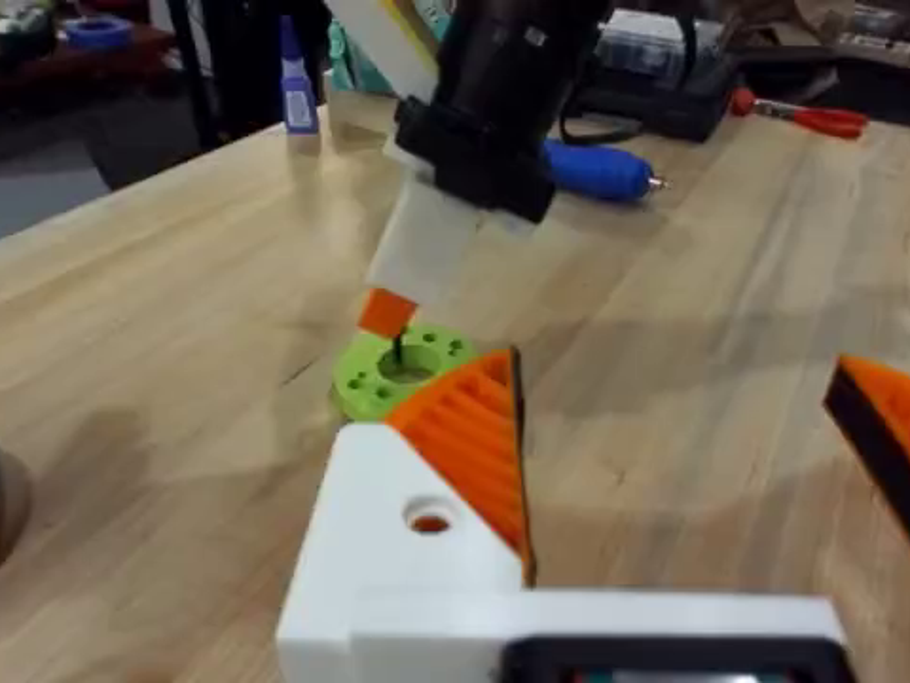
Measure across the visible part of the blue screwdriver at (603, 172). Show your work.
True size ≈ 4.5 cm
Endpoints: (601, 197), (607, 148)
Size in pixels = √((607 − 601)² + (197 − 148)²) = 49 px
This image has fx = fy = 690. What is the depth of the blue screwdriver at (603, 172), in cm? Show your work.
Depth = focal length × true size ÷ size in pixels = 690 × 4.5 ÷ 49 = 63.4 cm
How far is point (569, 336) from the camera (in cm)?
48.5
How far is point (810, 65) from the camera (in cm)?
147.7
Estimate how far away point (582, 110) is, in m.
0.831
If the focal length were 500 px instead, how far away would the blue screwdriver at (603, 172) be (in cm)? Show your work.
Depth = focal length × true size ÷ size in pixels = 500 × 4.5 ÷ 49 = 45.9 cm
